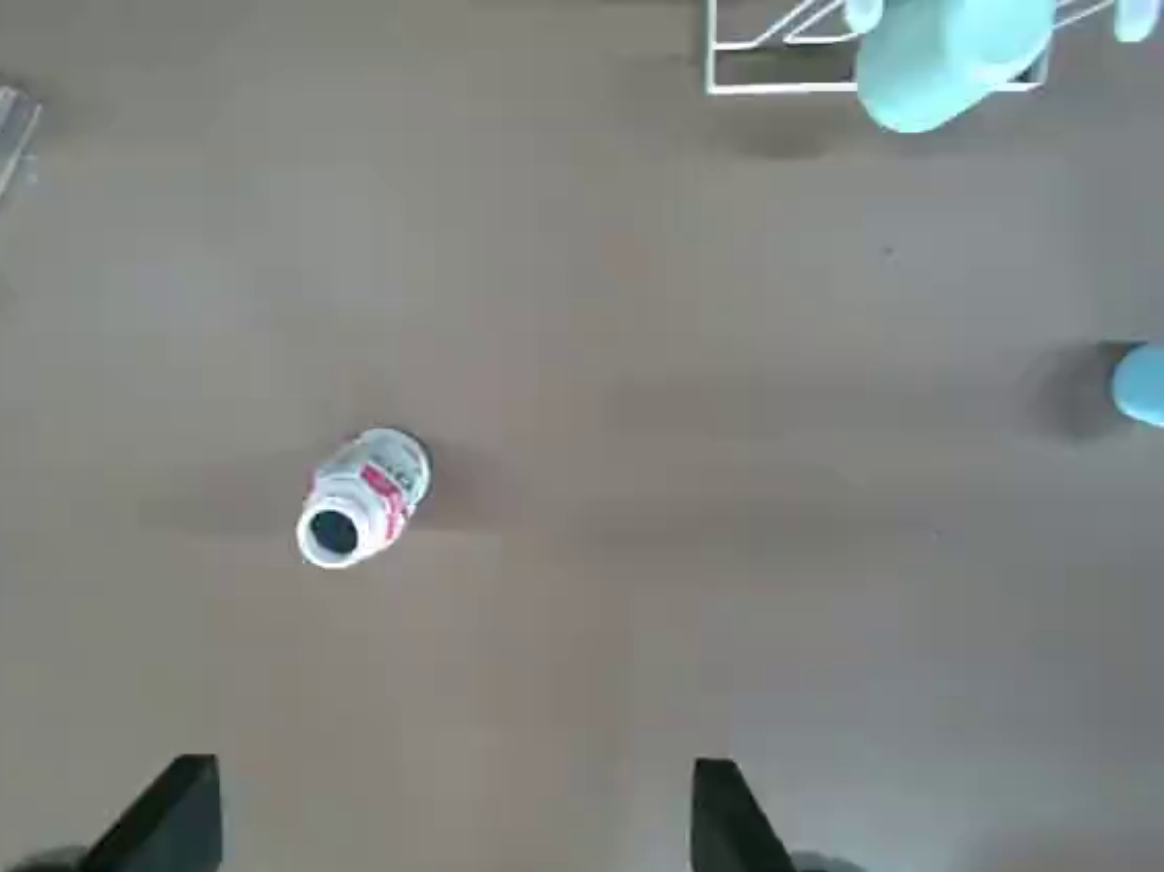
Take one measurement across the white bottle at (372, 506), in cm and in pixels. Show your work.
True size ≈ 6.1 cm
Edges: (316, 472), (404, 526)
Size in the image = √((404 − 316)² + (526 − 472)²) = 103 px
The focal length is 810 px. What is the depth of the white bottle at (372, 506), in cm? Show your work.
Depth = focal length × true size / size in the image = 810 × 6.1 / 103 = 48.0 cm
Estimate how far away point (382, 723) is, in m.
0.667
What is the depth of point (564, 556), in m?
0.634
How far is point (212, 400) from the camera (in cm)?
60.6
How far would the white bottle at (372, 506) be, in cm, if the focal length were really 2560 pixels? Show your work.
Depth = focal length × true size / size in the image = 2560 × 6.1 / 103 = 151.6 cm
